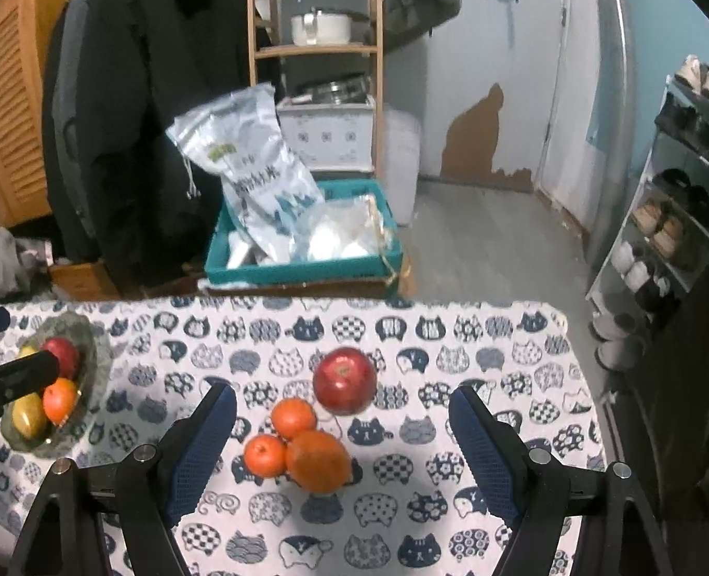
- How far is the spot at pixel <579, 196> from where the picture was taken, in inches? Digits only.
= 50.5
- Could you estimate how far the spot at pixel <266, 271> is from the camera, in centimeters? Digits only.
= 52.5
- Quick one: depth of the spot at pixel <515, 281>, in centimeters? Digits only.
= 105.3
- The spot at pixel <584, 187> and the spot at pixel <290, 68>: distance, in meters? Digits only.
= 1.414
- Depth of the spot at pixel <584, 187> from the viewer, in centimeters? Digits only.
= 124.2
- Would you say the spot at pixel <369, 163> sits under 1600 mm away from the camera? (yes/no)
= yes
